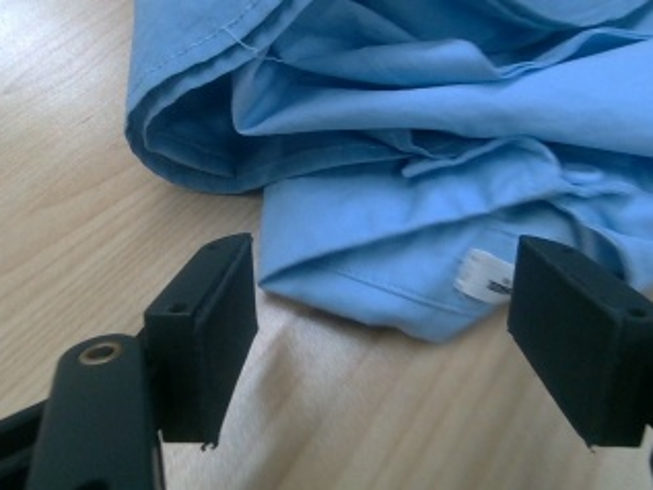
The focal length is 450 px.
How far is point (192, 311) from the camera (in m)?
0.069
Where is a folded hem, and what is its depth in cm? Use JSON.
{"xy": [371, 295], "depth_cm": 12.0}
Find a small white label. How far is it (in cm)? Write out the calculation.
Pixel: (483, 276)
Endpoints: (477, 299), (495, 255)
Apparent span = sqrt((495 - 477)^2 + (299 - 255)^2) = 48 px
Physical span ≈ 1.2 cm
Distance = focal length * physical span / apparent span = 450 * 1.2 / 48 = 11.2 cm
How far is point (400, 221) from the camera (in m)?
0.117
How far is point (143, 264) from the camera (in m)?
0.140
